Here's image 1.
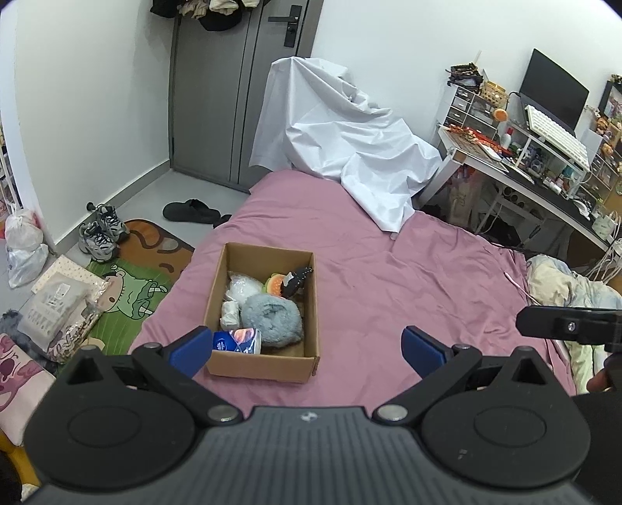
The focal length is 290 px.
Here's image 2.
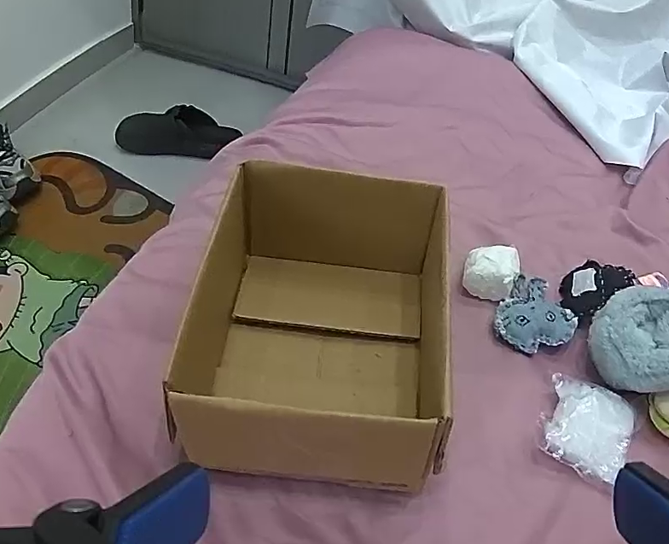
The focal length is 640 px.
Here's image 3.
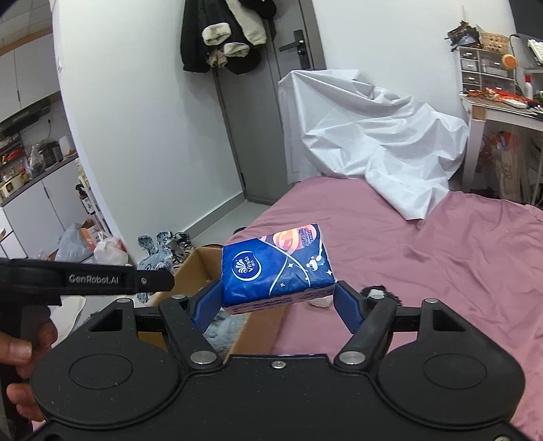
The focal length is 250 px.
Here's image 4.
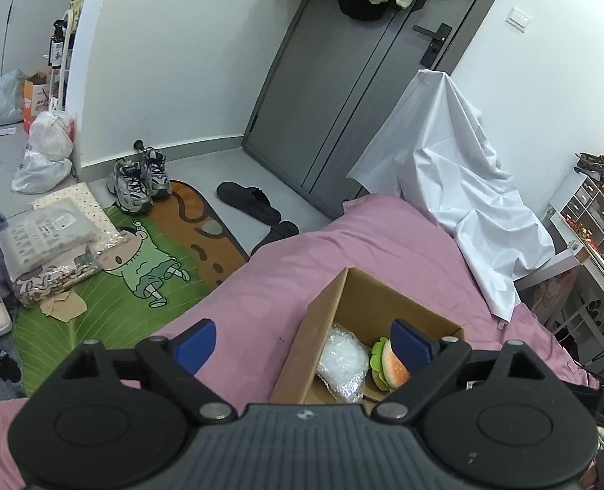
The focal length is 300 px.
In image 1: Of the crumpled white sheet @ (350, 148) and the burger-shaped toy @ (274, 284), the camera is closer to the burger-shaped toy.
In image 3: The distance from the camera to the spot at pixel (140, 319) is 81 mm.
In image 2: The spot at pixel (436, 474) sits 405 mm from the camera.
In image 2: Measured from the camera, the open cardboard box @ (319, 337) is 470 mm away.
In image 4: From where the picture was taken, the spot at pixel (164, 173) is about 1039 mm away.
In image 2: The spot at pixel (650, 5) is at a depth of 789 mm.
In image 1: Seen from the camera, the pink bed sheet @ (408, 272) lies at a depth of 632 mm.
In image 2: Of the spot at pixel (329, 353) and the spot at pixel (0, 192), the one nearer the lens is the spot at pixel (329, 353).
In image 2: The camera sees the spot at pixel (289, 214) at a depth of 488 mm.
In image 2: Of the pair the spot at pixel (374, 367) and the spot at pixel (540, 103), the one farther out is the spot at pixel (540, 103).
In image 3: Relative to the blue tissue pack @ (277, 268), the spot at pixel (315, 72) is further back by 641 mm.
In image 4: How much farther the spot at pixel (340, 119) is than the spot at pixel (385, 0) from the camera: 447 mm.
